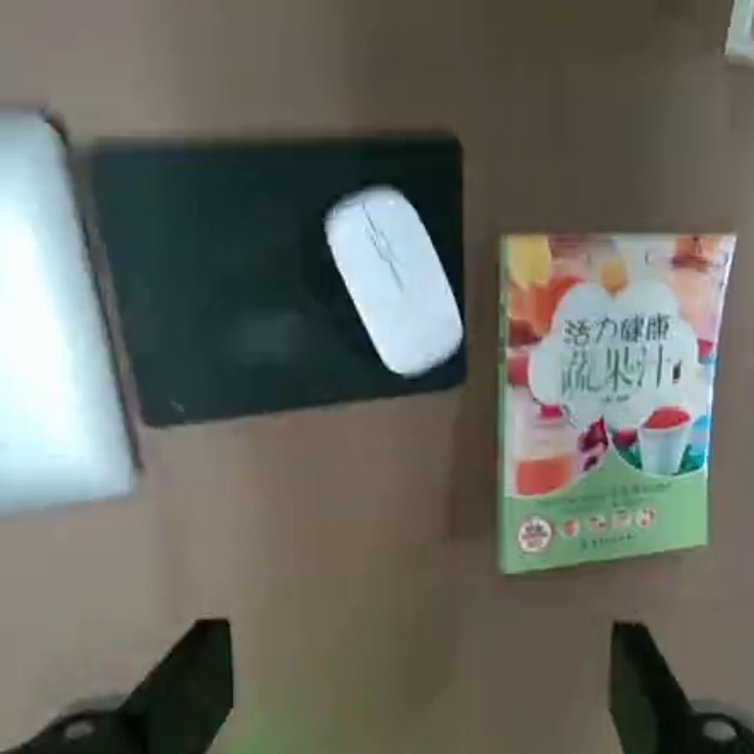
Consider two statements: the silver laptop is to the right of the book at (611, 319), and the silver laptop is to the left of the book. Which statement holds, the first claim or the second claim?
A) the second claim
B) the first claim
A
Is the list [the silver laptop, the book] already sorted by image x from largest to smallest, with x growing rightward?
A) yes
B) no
B
